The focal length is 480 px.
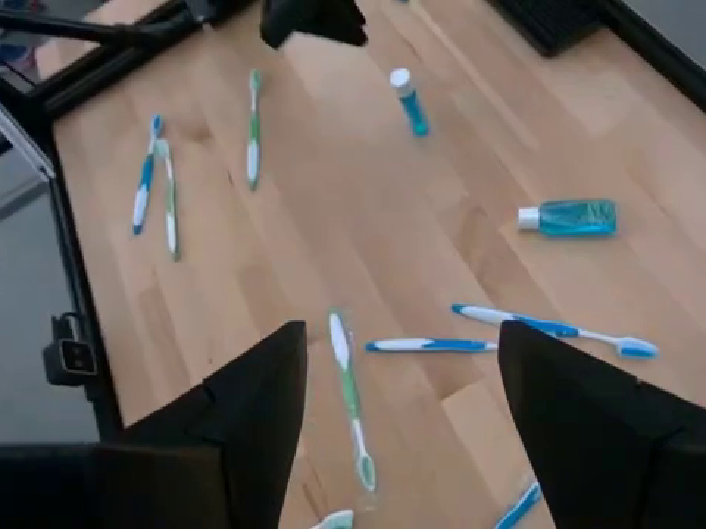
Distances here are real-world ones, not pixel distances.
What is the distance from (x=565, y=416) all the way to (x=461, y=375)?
39.6 cm

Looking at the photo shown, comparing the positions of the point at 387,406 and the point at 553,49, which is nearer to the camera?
the point at 387,406

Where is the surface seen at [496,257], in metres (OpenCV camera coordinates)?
(0.148, -0.007, 0.489)

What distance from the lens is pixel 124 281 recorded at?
2.017ft

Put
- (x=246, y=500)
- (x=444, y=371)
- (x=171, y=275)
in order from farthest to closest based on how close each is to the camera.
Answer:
(x=171, y=275)
(x=444, y=371)
(x=246, y=500)

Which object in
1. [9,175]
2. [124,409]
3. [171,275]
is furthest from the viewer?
[9,175]

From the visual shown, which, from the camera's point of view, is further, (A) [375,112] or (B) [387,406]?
(A) [375,112]

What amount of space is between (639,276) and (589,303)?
53 millimetres

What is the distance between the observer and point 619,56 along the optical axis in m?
0.524

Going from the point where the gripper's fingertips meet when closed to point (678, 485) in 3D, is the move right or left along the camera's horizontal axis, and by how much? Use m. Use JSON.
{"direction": "right", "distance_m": 0.025}

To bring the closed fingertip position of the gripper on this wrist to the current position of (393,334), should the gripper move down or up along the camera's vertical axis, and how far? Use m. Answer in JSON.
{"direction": "down", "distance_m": 0.054}

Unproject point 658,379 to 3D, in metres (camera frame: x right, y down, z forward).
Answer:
(0.268, 0.101, 0.411)

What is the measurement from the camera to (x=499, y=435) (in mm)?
432

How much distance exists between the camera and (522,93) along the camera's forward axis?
544 millimetres

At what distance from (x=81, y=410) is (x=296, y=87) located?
1.622 feet

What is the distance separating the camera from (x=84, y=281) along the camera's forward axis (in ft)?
2.085

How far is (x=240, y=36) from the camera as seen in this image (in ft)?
2.327

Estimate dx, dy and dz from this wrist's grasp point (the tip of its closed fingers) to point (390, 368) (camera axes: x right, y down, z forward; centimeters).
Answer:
(2.5, 8.7, 37.2)

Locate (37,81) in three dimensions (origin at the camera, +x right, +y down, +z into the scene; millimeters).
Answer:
(-538, -313, 816)

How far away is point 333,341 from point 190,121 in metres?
0.394

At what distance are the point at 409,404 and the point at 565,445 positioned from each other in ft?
1.313

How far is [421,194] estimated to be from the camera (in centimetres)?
53.7

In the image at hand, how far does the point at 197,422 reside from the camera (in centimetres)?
6.2

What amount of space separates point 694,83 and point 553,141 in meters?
0.147

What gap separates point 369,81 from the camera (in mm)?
613

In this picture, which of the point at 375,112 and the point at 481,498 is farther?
the point at 375,112

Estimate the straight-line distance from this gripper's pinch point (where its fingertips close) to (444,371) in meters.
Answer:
0.374
